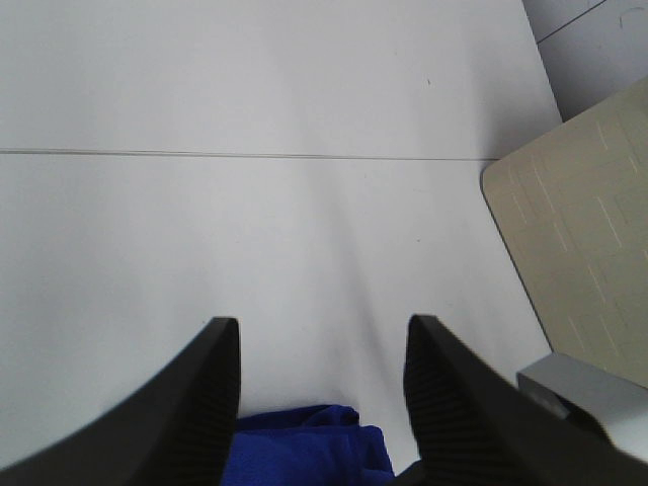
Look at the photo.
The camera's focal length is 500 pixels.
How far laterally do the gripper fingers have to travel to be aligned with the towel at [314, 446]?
0.3 cm to the left.
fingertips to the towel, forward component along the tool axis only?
Around 16.2 cm to go.
